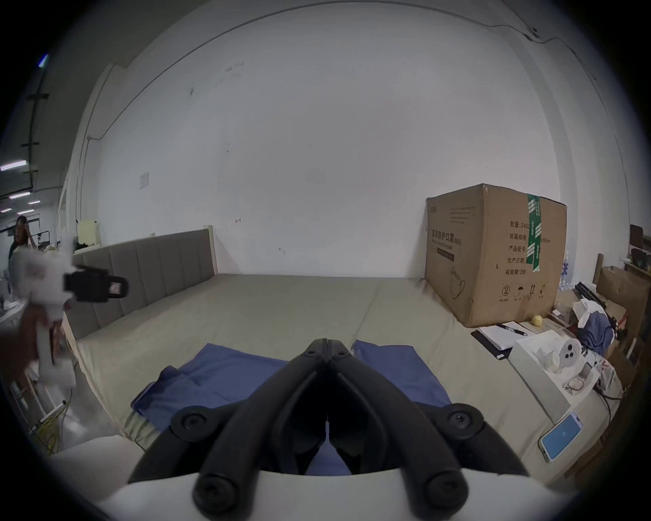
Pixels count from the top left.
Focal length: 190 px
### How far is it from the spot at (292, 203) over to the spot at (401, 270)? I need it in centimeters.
82 centimeters

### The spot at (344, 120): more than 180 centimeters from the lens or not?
nope

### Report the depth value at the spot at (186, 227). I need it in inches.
55 inches

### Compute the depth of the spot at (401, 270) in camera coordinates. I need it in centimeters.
115 centimeters

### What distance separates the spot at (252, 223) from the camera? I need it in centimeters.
127 centimeters

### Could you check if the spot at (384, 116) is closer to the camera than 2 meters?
yep

